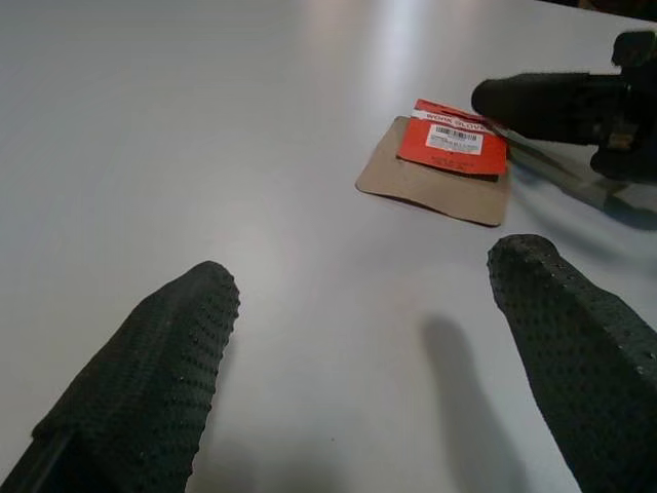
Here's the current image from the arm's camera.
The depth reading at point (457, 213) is 19.0 cm.
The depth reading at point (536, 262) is 8.4 cm.
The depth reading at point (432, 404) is 12.1 cm.
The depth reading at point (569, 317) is 7.2 cm.
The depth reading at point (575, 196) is 20.6 cm.
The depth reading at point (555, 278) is 7.7 cm.
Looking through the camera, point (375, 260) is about 16.4 cm away.
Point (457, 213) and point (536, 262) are 10.9 cm apart.
